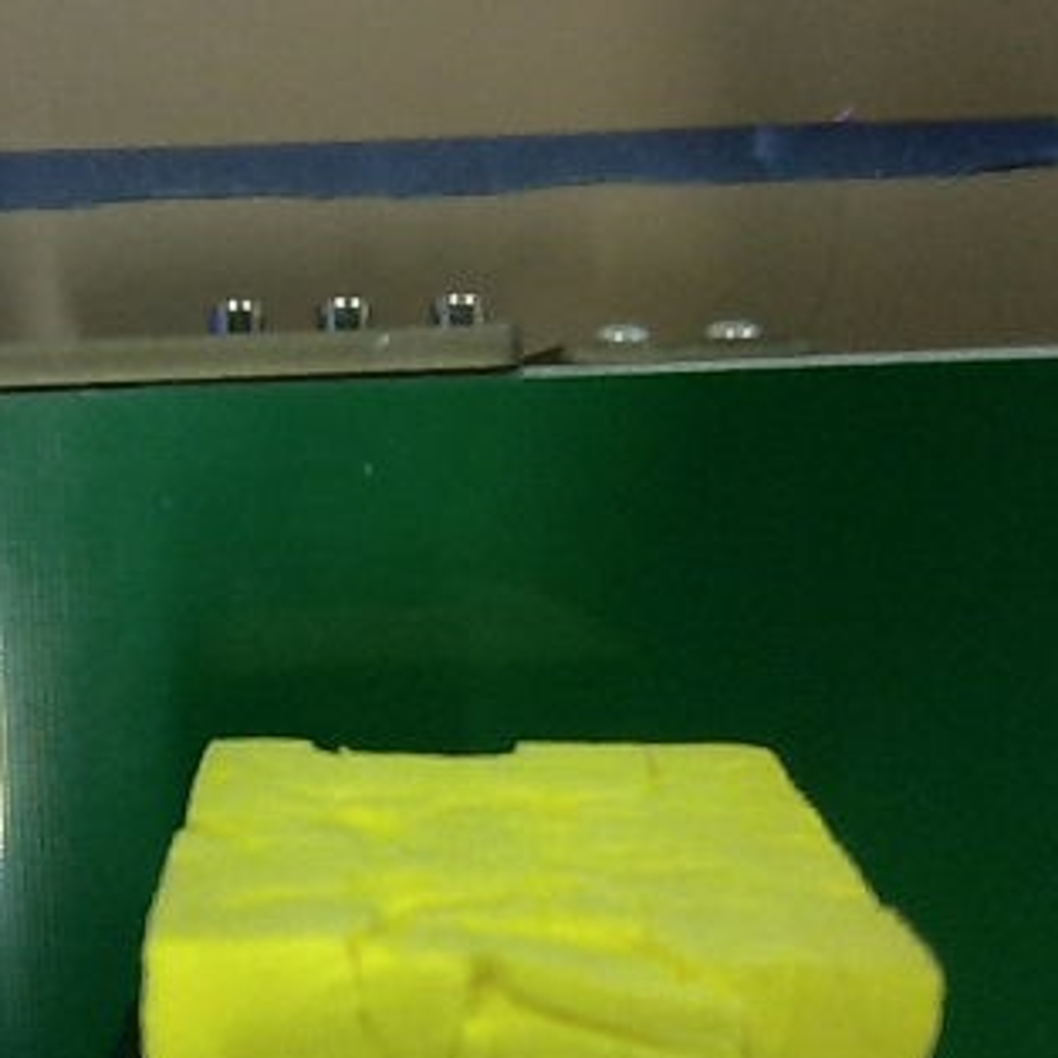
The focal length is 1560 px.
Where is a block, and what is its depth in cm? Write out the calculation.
Location: (539, 1036)
Edge pixels: (143, 1032), (934, 1032)
Span in the image = 934 - 143 = 791 px
True span ≈ 6.1 cm
Distance = focal length × true span / span in the image = 1560 × 6.1 / 791 = 12.0 cm
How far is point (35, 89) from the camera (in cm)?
25.5
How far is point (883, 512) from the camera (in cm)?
19.6
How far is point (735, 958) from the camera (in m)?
0.12
